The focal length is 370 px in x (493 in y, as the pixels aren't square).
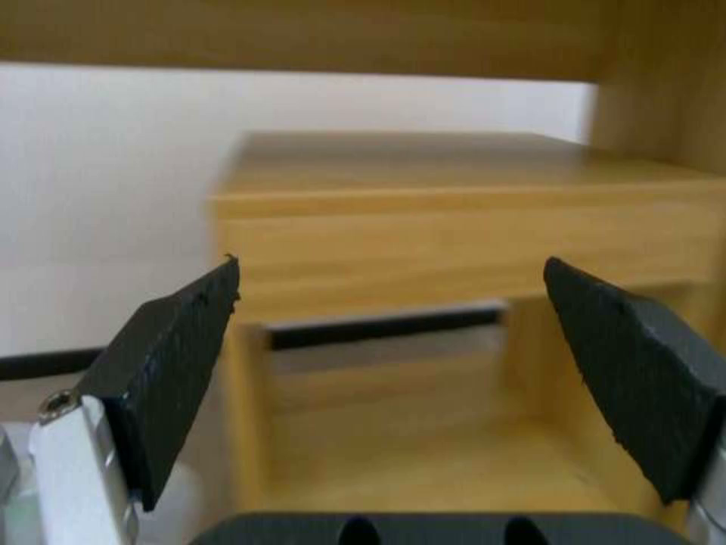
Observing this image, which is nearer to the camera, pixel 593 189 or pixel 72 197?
pixel 593 189

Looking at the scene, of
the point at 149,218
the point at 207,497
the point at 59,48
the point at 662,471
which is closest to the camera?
the point at 662,471

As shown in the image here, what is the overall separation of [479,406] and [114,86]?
86.9 cm

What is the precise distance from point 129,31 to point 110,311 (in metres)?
0.583

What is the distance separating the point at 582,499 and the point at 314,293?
21.39 inches

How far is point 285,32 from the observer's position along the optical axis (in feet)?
1.517

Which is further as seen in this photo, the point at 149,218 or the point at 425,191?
the point at 149,218

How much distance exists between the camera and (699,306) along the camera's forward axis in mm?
437

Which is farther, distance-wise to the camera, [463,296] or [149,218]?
[149,218]

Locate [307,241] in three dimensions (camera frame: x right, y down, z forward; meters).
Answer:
(-0.047, -0.019, 0.312)

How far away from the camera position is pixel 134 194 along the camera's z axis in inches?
30.42

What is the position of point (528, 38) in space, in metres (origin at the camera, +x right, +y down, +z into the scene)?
(0.249, -0.260, 0.544)

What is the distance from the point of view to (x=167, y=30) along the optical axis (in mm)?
423

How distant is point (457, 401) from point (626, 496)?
30.0cm

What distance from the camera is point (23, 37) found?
0.392m

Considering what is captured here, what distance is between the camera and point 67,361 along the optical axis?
2.690 ft

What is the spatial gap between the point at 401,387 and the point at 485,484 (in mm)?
233

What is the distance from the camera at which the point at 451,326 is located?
1.179 metres

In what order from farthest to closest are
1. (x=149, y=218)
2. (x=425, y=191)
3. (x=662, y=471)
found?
1. (x=149, y=218)
2. (x=425, y=191)
3. (x=662, y=471)

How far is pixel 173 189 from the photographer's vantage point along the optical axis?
79.0 centimetres

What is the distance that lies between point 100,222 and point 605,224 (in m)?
0.898

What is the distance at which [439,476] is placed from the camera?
61.2cm

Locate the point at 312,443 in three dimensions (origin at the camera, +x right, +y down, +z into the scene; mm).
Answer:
(-90, 234, 657)
